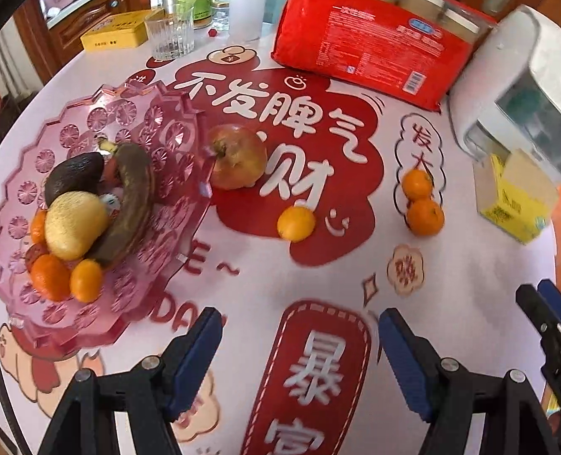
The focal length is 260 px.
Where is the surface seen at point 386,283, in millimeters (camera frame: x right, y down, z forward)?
(109, 58, 244)

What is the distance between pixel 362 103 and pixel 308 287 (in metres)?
0.281

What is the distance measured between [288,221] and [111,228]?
0.162 m

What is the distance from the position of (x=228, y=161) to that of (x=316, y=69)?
236 mm

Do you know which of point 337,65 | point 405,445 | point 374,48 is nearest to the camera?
point 405,445

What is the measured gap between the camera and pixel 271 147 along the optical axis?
0.940 feet

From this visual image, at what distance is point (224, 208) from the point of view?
0.253 m

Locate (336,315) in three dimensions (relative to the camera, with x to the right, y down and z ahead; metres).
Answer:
(0.053, 0.083, 0.228)

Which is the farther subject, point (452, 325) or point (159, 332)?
point (452, 325)

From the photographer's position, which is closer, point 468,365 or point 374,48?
point 468,365

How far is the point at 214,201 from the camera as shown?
0.834 feet

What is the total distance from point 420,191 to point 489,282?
0.565 ft

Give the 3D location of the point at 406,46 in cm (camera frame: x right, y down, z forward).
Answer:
(16.9, -25.9, 26.1)

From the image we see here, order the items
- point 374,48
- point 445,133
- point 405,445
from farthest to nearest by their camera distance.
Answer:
point 445,133 > point 374,48 > point 405,445

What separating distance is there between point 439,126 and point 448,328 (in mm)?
326

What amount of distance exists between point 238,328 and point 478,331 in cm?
29.4

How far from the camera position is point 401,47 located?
263 millimetres

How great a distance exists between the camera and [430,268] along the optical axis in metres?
0.257

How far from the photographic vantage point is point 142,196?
20.8 centimetres

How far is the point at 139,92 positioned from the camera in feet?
0.726

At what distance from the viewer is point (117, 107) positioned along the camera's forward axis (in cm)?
22.8

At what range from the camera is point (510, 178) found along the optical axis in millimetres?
260

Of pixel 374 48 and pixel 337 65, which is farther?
pixel 337 65
